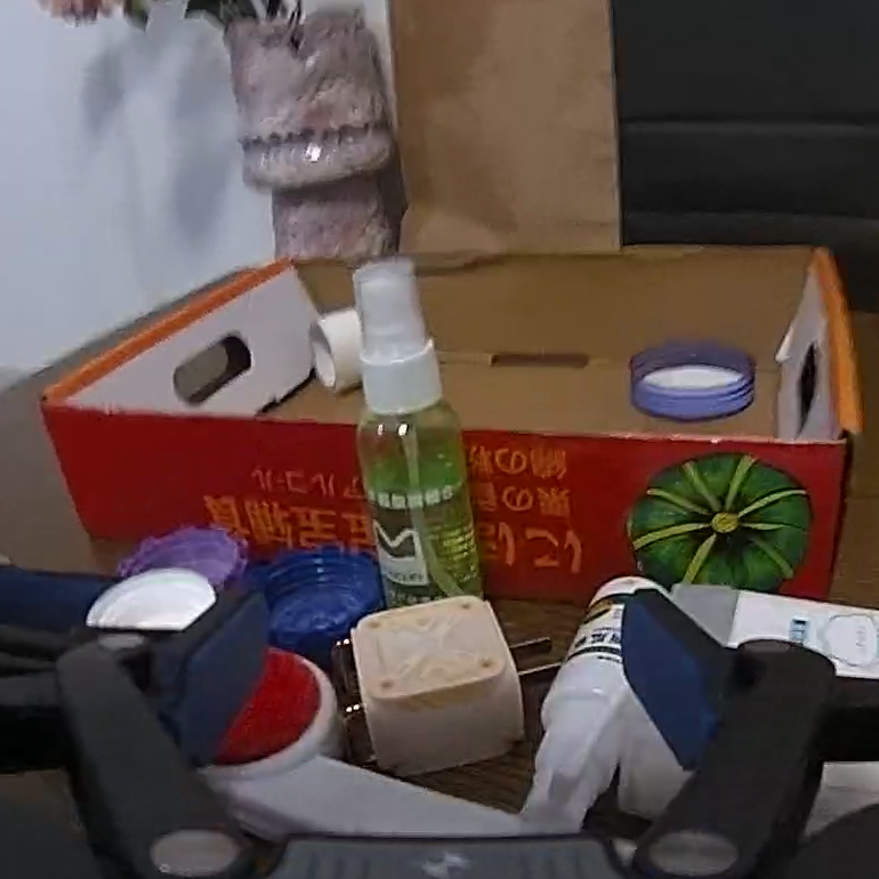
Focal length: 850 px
[request] If a scanner bar swept this photo starting at its right side, which would it pass over later, the purple-rimmed lid or the cream cube-shaped plastic plug adapter?
[reply] The cream cube-shaped plastic plug adapter.
[request] If the gripper traveled in a straight line from the camera to each object, which trip would be longer, the purple-rimmed lid or the small white squeeze bottle located at (601, 706)?
[reply] The purple-rimmed lid.
[request] Suppose a light puff of air blows the purple-rimmed lid slightly toward the camera's right. Do the purple-rimmed lid and the cream cube-shaped plastic plug adapter end up further apart or closer together?
[reply] Further apart.
[request] A list sorted from nearest to farthest from the camera puts the cream cube-shaped plastic plug adapter before the purple-rimmed lid. Is that order wrong or correct?
[reply] Correct.
